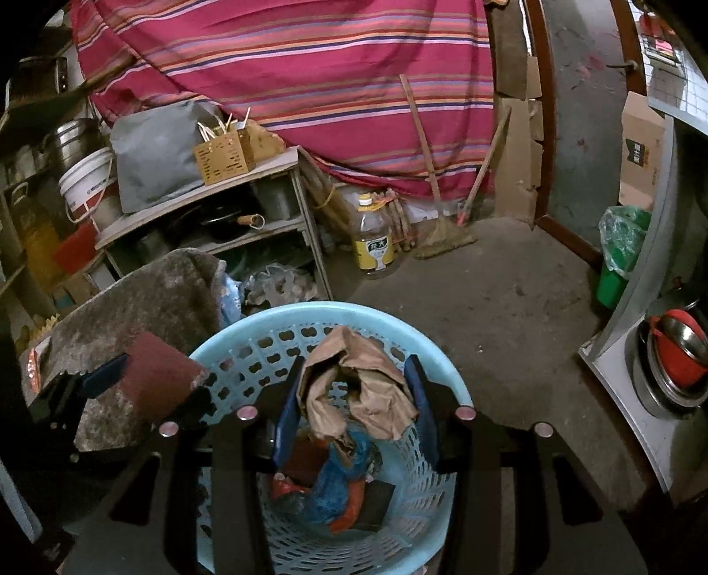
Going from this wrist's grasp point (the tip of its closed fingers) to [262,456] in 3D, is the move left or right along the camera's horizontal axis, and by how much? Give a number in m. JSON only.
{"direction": "left", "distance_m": 0.026}

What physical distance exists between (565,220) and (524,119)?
1.845 feet

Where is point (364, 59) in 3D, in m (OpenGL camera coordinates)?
(0.036, 0.929, -0.807)

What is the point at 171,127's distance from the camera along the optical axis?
1.877ft

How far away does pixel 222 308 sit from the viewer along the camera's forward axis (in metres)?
0.447

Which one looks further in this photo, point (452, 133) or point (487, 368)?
point (452, 133)

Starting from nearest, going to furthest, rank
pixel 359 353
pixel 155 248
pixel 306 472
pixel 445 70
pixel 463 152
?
pixel 359 353 < pixel 306 472 < pixel 155 248 < pixel 445 70 < pixel 463 152

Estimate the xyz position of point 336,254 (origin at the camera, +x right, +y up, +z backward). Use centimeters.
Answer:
(-9.0, 16.6, -126.1)

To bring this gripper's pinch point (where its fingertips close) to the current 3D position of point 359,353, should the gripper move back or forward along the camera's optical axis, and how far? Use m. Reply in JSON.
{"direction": "back", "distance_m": 0.023}

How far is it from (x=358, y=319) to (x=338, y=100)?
1.024 m

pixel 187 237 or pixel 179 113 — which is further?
pixel 187 237

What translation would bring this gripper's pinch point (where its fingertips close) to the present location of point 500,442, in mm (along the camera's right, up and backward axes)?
(41, -8, 68)

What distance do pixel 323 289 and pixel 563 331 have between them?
881mm

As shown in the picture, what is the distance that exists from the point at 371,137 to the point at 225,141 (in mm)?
635

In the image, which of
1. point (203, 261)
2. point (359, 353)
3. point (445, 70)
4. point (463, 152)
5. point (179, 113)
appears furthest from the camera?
point (463, 152)

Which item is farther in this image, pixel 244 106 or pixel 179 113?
pixel 244 106

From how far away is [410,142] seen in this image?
3.495 ft

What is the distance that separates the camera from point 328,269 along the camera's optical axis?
1.194 metres

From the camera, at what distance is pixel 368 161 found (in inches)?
42.85

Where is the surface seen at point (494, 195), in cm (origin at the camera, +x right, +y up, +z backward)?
(76.6, 52.4, -130.8)

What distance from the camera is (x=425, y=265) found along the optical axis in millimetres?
1126

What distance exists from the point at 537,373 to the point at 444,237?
73.5 cm

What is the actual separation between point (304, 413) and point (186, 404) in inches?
3.15

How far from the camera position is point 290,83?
80.5 cm

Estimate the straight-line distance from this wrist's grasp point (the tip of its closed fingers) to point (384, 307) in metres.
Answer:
0.861

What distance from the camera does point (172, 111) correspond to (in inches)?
21.67

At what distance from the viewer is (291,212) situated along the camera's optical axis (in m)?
0.802
